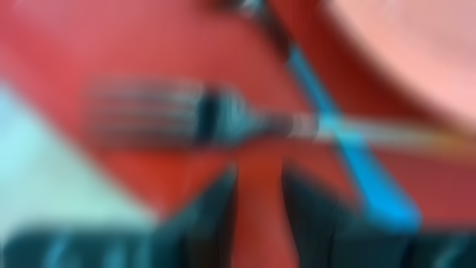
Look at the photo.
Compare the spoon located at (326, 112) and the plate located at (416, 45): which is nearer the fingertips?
the spoon
